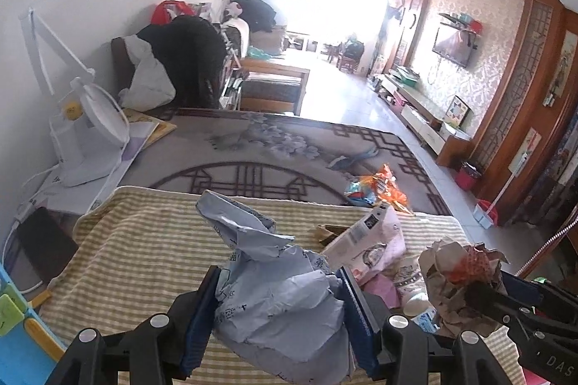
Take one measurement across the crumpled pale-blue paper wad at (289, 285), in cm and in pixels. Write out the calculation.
Physical size ≈ 5.0 cm
Edge pixels: (215, 296), (338, 279)
Size in pixels = √((338 - 215)² + (296 - 279)²) = 124 px
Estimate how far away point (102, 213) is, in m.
0.324
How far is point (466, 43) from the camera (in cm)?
187.7
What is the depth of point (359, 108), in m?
2.943
